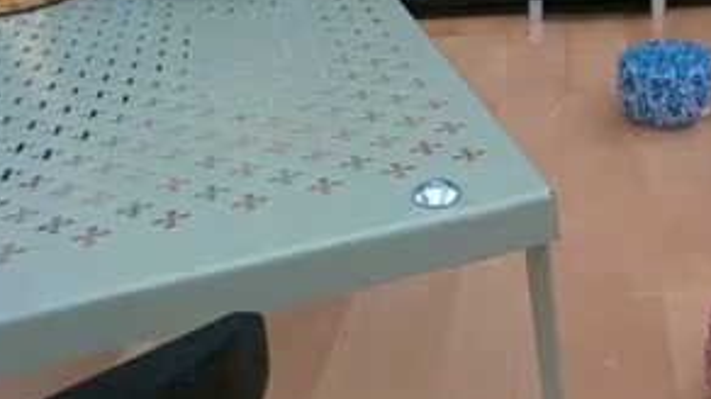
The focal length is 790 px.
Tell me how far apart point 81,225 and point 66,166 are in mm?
34

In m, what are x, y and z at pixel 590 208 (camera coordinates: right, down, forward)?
(0.128, 0.005, 0.415)

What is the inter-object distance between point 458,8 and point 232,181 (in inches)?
24.37

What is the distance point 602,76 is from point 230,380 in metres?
0.53

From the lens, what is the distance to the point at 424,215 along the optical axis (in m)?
0.16

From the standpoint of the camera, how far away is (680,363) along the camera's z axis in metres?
0.30

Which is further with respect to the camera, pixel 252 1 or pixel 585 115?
pixel 585 115

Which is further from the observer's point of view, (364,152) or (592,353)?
(592,353)

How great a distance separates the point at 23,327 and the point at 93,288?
13mm

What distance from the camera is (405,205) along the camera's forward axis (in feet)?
0.53

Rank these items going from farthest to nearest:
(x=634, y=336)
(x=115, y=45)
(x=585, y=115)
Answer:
(x=585, y=115) → (x=634, y=336) → (x=115, y=45)

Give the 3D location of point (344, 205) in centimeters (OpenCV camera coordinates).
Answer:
(-0.2, 0.1, 16.6)

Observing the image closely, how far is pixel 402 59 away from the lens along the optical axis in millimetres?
240

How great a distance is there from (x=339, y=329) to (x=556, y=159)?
0.19 m

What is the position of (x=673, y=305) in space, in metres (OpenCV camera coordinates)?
(0.141, 0.047, 0.333)

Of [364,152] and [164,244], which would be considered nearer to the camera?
[164,244]

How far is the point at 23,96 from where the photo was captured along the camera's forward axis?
258 mm

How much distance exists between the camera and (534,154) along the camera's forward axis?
48.1cm

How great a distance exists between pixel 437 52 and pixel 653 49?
29.5 centimetres

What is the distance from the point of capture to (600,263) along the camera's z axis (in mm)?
368

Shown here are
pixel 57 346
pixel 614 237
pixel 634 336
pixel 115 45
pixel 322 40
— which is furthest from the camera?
pixel 614 237

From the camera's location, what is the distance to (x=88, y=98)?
24.8cm

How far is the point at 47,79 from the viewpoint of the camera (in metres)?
0.27
